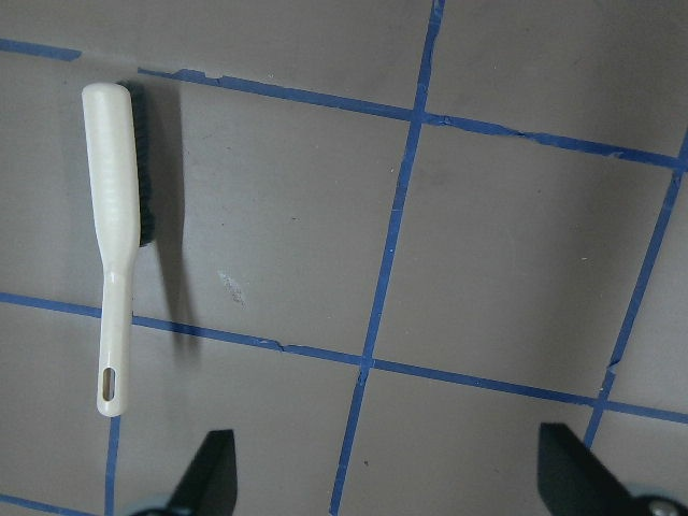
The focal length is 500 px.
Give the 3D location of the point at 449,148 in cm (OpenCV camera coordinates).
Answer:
(9.3, -9.8, 44.7)

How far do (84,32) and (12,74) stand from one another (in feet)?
0.260

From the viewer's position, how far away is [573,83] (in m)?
0.428

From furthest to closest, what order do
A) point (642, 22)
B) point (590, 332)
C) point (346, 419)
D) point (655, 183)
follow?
point (346, 419) > point (590, 332) > point (655, 183) > point (642, 22)

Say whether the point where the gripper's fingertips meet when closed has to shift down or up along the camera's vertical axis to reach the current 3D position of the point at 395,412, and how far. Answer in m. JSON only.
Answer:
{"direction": "down", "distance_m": 0.101}

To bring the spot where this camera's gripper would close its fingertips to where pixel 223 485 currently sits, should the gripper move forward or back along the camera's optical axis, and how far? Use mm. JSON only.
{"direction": "back", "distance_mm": 30}

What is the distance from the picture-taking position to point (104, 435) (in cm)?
53.6

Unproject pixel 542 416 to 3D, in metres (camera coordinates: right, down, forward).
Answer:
(0.199, 0.161, 0.507)

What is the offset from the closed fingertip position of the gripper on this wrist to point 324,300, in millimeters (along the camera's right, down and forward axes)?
(-33, -16, 327)

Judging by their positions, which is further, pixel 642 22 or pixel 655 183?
pixel 655 183

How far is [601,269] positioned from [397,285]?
191mm

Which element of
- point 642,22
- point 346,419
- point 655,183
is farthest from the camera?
point 346,419

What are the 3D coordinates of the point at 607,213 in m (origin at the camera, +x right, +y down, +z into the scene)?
(0.238, -0.041, 0.454)

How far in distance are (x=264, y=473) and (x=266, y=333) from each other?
162 millimetres

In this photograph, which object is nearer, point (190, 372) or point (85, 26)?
point (85, 26)

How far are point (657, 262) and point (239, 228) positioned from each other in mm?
392

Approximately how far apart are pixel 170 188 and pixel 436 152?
24.8 centimetres

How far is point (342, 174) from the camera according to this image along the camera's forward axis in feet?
1.498

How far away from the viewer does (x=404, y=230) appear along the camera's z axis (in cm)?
46.7

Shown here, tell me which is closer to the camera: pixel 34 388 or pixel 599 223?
pixel 599 223

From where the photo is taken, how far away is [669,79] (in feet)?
1.390

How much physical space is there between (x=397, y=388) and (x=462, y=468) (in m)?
0.115

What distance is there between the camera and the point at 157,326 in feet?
1.648

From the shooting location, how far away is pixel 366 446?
20.66 inches

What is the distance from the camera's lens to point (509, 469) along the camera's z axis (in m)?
0.523

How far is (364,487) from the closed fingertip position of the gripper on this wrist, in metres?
0.422

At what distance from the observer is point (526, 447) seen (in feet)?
1.695
